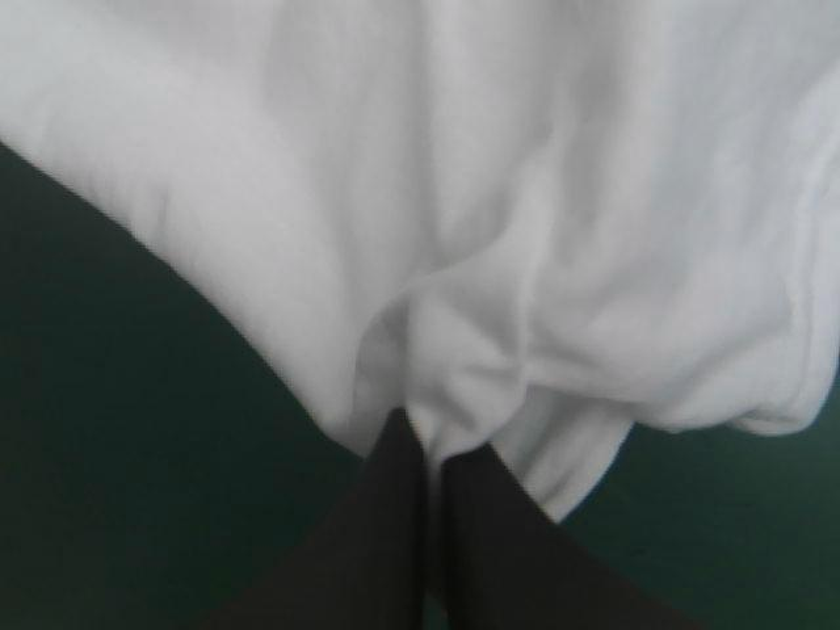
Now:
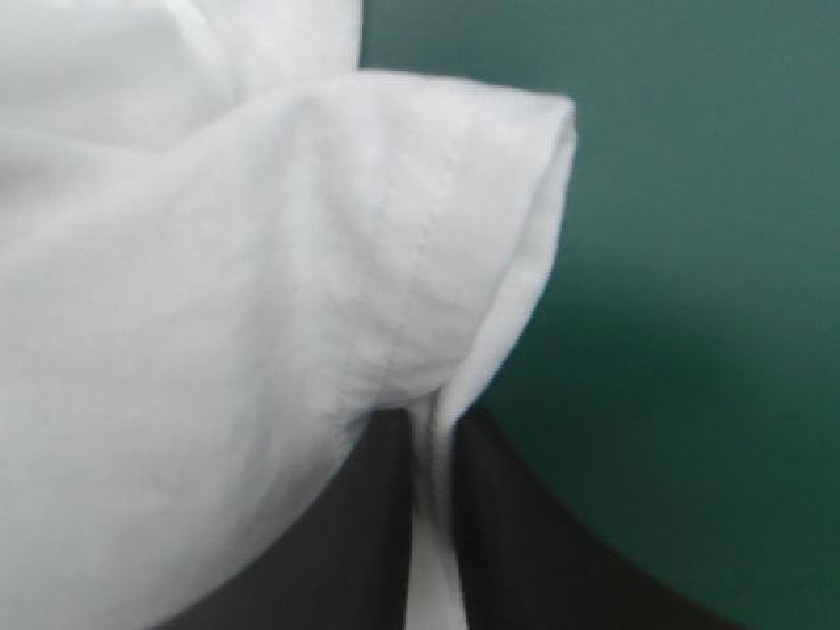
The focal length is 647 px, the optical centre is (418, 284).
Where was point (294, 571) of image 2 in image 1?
on the gripper
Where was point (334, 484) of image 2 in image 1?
on the gripper
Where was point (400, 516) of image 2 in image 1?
on the gripper
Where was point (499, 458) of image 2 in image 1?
on the gripper
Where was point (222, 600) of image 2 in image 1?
on the gripper
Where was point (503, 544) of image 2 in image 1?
on the gripper
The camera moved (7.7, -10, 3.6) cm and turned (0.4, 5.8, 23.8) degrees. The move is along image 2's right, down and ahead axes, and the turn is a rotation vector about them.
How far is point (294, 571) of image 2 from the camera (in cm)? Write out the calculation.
In image 1: it moves with the camera, so can't triangulate
Depth ≈ 7.0 cm
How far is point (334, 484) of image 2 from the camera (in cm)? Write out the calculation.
In image 1: it moves with the camera, so can't triangulate
Depth ≈ 9.0 cm
